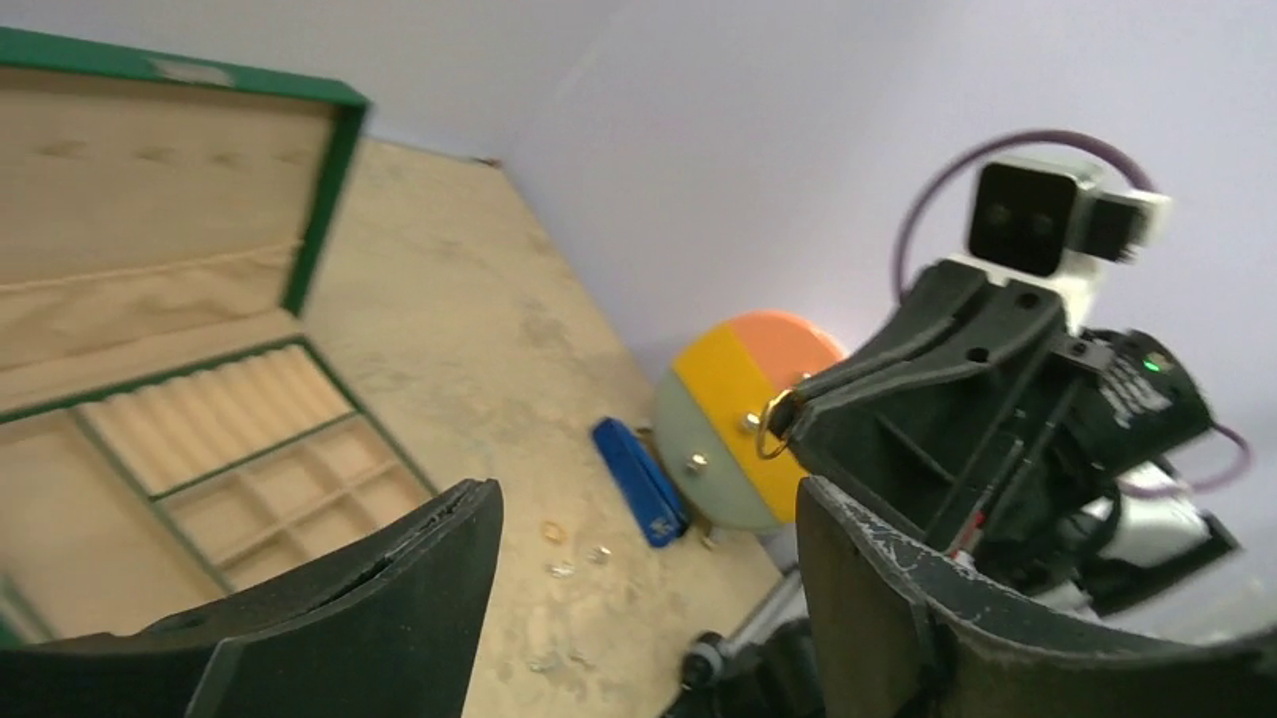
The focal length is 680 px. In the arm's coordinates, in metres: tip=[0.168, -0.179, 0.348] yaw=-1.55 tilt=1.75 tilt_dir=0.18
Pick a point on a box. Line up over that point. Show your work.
Box: at (203, 465)
Where the gripper would land: below the image
Error right in the image ≈ -0.090 m
Error up in the image ≈ 0.175 m
Image right, in the arm's axes = (cos(yaw), sin(yaw)) = (cos(-1.55), sin(-1.55)) = (0.021, -1.000)
Image up, in the arm's axes = (-sin(yaw), cos(yaw)) = (1.000, 0.021)
Move = error right × image right + error up × image up = -0.090 × (0.021, -1.000) + 0.175 × (1.000, 0.021) = (0.173, 0.094) m
New position = tip + move = (0.168, -0.179) + (0.173, 0.094) = (0.341, -0.085) m
Distance to move = √(0.173² + 0.094²) = 0.197 m
Lined up before moving (within 0.02 m)? 0.197 ≥ 0.02, so no
